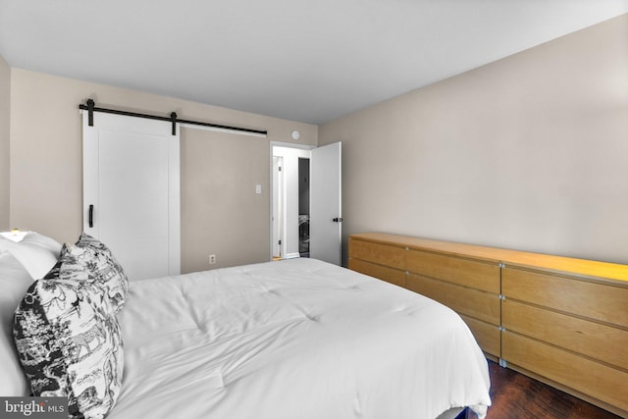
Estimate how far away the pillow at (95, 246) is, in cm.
154.2
